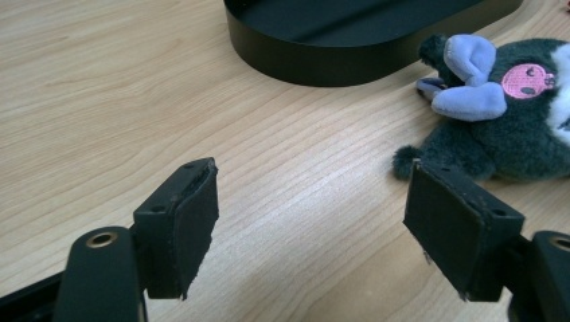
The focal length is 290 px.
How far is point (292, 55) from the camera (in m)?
0.18
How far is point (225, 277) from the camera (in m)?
0.12
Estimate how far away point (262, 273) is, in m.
0.13
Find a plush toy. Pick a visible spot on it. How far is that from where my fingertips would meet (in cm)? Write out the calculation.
Where the fingertips would meet: pixel (311, 177), depth ≈ 11.2 cm
Plush toy: pixel (511, 126), depth ≈ 12.7 cm
Ahead = object depth - fingertip depth = 12.7 - 11.2 = 1.5 cm
Right of the fingertips ≈ 9.0 cm
Down from the fingertips ≈ -2.2 cm
Distance = sqrt(ahead^2 + right^2 + down^2) = sqrt(1.5^2 + 9.0^2 + (-2.2)^2) = 9.4 cm
